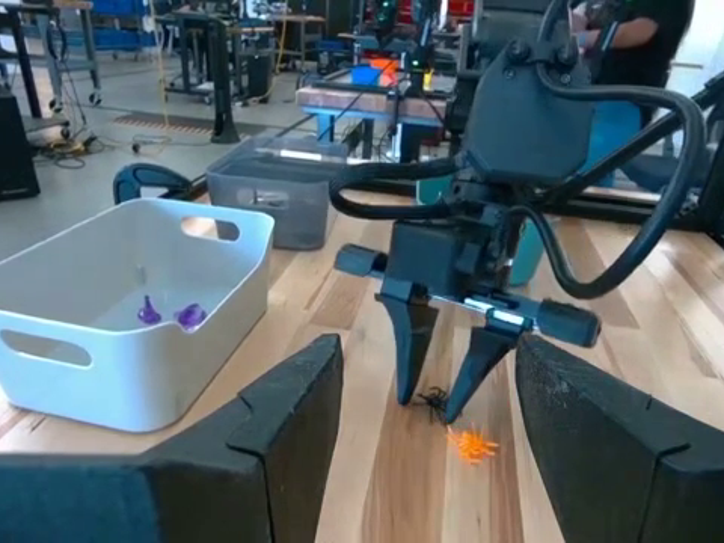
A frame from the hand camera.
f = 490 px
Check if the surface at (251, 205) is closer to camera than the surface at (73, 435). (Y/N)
N
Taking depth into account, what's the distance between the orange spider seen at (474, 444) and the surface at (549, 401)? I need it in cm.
25.0
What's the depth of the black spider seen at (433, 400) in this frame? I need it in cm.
35.0
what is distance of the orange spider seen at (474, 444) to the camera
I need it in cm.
31.6
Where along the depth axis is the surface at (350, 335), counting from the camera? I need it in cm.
41.9
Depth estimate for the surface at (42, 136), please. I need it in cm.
396.1
